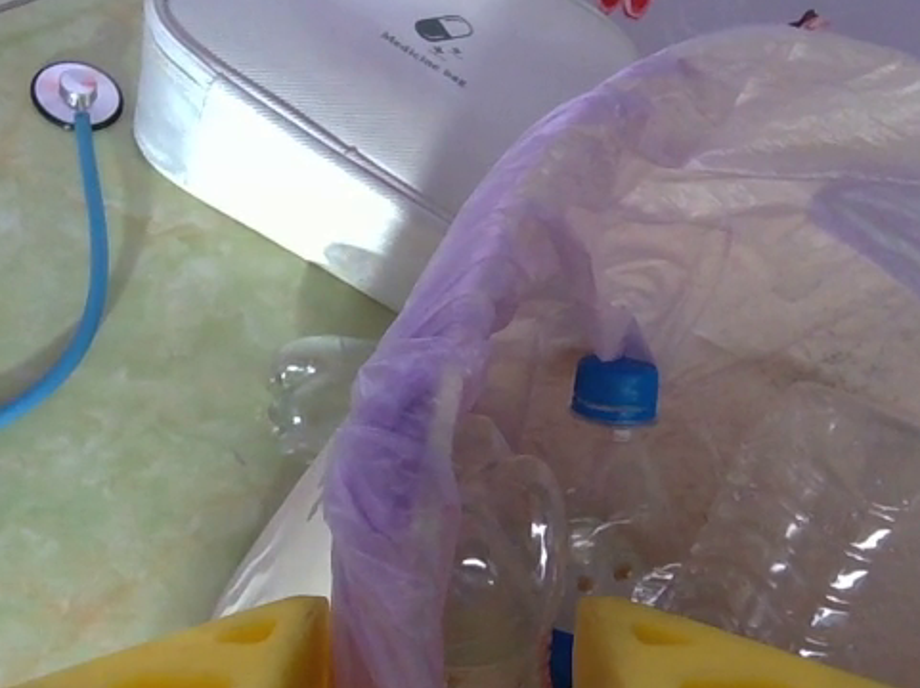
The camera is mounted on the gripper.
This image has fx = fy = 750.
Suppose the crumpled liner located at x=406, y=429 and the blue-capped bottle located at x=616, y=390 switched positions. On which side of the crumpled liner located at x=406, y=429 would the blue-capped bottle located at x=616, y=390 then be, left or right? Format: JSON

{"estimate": "left"}

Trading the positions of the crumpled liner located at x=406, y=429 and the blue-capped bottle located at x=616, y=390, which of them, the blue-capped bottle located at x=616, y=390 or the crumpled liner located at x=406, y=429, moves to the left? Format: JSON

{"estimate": "the blue-capped bottle"}

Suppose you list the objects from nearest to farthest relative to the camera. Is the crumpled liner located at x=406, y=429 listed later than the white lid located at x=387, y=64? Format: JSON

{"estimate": "no"}

